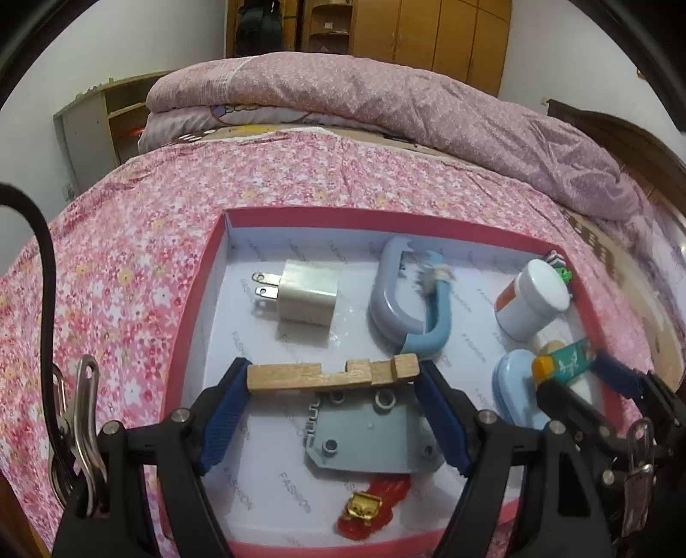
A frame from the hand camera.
Input: Distance of the surface at [335, 130] from camera < 30 cm? Reply YES or NO.
Output: NO
Input: Distance from camera to the surface at [317, 306]: does it exceed 30 cm? Reply YES or NO.
Output: NO
Input: Of the surface at [362, 411] and the surface at [550, 335], which has the smaller depth? Tell me briefly.
Output: The surface at [362, 411] is closer.
Input: The surface at [550, 335] and the surface at [481, 233]: distance? (in centimetres) Tell me briefly.
Output: About 10.0 cm.
Input: what is distance of the surface at [481, 233] to the camera
(in centimetres) Tell me briefly.
Output: 16.8 cm, roughly.
Input: Pick the farther one: the surface at [205, 151] or the surface at [329, 104]. Tell me briefly.
Output: Looks like the surface at [329, 104].
Input: Now find how far the surface at [335, 130] is from the surface at [329, 104]. (in centimetres) Tell me briefly.
Output: I get 6.9 cm.
